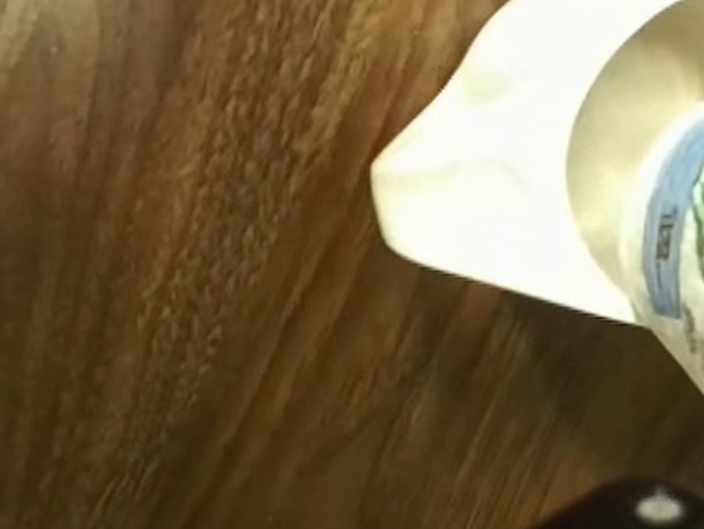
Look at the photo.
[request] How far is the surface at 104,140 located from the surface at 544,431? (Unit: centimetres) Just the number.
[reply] 14.9
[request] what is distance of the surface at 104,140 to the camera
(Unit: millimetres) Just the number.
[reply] 338
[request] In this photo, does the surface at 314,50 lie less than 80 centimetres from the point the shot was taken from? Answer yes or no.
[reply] Yes
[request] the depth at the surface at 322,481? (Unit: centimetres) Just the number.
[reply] 36.9
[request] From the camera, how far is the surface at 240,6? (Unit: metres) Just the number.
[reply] 0.335
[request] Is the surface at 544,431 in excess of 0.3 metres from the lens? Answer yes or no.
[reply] Yes
